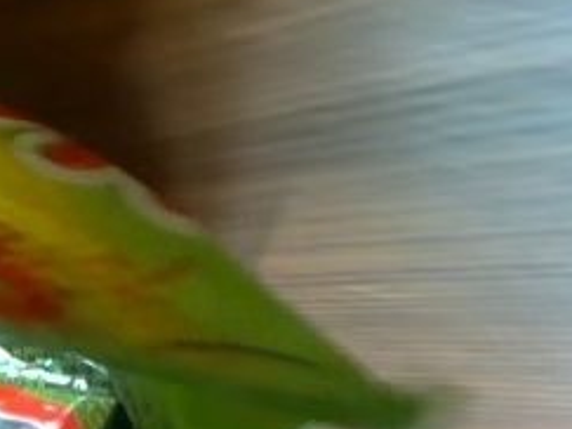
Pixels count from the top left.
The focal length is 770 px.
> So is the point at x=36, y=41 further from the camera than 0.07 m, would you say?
yes
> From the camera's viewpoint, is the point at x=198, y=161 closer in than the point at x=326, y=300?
yes
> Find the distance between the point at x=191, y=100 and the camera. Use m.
That's 0.123 m.
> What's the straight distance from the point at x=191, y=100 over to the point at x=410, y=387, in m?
Estimated: 0.087 m.
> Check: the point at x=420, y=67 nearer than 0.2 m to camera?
yes
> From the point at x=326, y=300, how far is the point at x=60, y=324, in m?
Just about 0.090 m.
